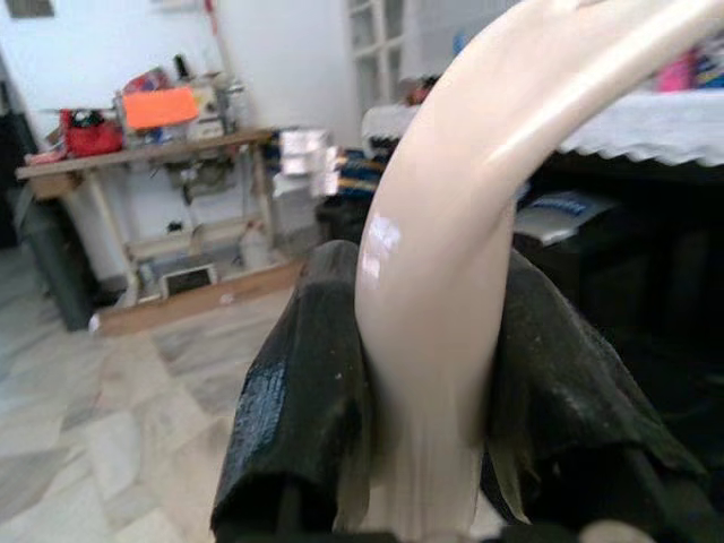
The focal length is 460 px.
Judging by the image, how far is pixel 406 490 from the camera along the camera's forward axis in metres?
0.074

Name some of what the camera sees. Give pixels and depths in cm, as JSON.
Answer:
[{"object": "cream curved dustpan handle", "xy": [454, 304], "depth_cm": 5.8}]

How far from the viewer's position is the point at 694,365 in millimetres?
880

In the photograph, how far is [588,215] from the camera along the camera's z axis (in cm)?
100.5

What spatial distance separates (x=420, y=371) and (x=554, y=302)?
0.023m

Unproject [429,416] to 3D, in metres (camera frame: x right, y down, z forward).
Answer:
(0.009, 0.023, 0.066)

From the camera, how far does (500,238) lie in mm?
59

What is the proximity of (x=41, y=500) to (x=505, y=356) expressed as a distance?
135.6 centimetres

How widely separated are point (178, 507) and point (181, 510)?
0.042 feet

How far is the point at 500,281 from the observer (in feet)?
0.202

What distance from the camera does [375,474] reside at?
0.071m

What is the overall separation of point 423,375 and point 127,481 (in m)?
1.260

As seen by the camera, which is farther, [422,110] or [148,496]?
[148,496]

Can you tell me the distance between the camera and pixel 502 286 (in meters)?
0.063

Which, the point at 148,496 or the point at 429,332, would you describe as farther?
the point at 148,496

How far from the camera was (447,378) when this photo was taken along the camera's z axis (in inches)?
2.48

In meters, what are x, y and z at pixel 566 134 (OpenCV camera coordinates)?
(0.028, -0.018, 0.064)
